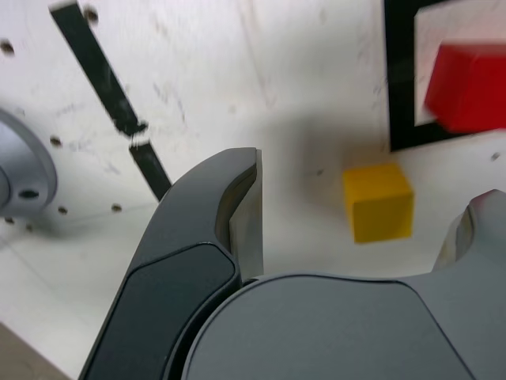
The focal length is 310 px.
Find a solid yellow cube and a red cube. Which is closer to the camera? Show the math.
Solid yellow cube: pixel (378, 191), depth: about 20.6 cm
Red cube: pixel (466, 93), depth: about 16.0 cm
Depths: 16.0 < 20.6
Answer: red cube
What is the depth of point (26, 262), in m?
0.32
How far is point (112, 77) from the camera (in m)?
0.20
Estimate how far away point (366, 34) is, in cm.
18.2
